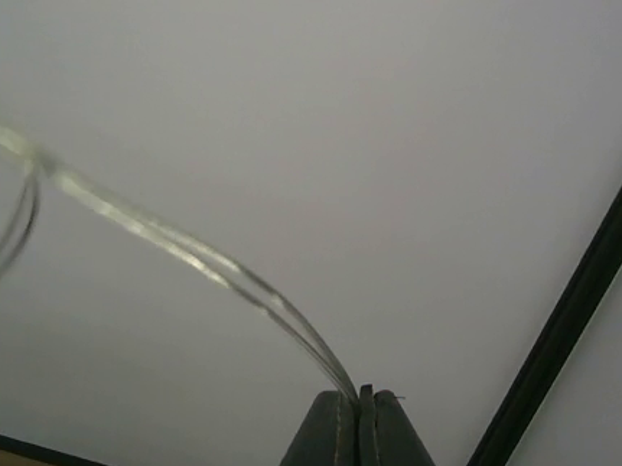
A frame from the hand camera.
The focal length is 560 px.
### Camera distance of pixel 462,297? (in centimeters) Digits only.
64.6

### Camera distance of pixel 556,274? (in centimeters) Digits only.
63.3

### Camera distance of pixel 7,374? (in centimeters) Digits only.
69.9

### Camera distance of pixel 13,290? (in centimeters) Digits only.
66.2

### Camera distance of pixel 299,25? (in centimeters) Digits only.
55.4

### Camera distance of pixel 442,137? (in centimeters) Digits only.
58.5

